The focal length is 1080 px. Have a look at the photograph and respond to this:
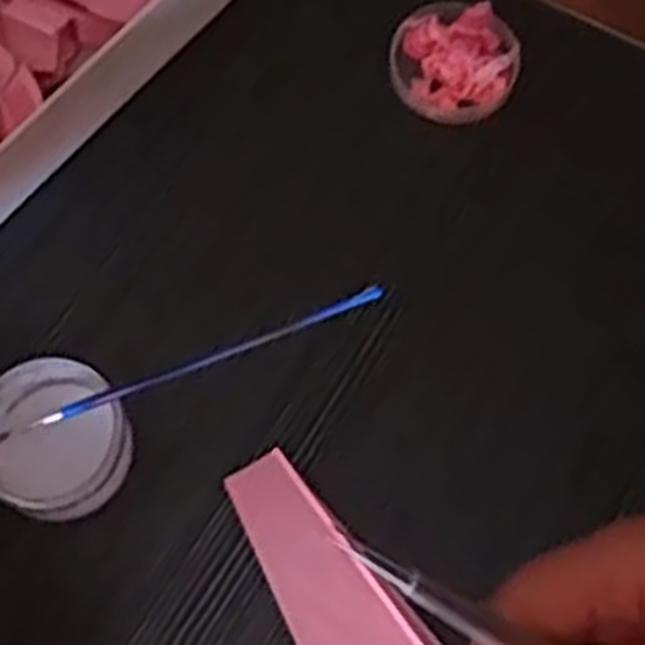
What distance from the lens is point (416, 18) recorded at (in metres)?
0.44

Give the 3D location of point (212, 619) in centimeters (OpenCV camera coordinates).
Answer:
(-3.7, 9.9, 37.1)

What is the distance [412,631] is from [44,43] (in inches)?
10.60

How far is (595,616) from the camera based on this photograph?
29.3cm

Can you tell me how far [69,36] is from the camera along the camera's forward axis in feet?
1.45

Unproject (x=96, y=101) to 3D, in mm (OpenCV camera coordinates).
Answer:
(-93, -91, 439)

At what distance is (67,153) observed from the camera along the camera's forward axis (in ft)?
1.43

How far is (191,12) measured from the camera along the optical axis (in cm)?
45.4

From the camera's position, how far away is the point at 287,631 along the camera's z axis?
371 mm

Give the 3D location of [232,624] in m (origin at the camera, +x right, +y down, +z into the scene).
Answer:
(-0.031, 0.100, 0.371)

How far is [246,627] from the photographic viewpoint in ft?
1.22

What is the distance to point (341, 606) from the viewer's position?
0.37m

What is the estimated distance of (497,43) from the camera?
0.44 metres
